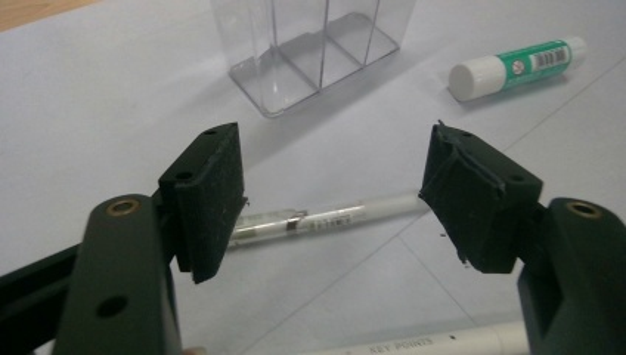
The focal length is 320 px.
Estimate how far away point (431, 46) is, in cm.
25.5
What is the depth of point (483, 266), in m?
0.09
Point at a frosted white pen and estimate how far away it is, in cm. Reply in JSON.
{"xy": [259, 227], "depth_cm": 17.2}
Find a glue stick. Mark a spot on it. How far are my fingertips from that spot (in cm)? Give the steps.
Where the fingertips would meet: pixel (327, 163), depth ≈ 10.8 cm
Glue stick: pixel (483, 76), depth ≈ 20.8 cm
Forward = object depth - fingertip depth = 20.8 - 10.8 = 10.0 cm
Right of the fingertips ≈ 10.7 cm
Down from the fingertips ≈ -6.1 cm
Distance = √(forward² + right² + down²) = √(10.0² + 10.7² + (-6.1)²) = 15.9 cm
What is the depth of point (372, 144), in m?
0.21
